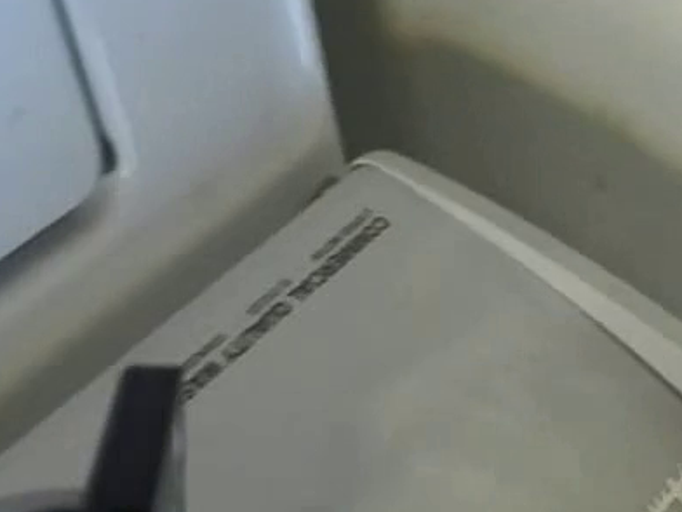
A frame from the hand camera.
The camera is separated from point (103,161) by 13.7 in.
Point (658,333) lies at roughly 14.3 in from the camera.
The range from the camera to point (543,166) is 18.6 in.
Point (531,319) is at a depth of 14.4 in.
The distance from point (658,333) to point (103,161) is 6.4 in.
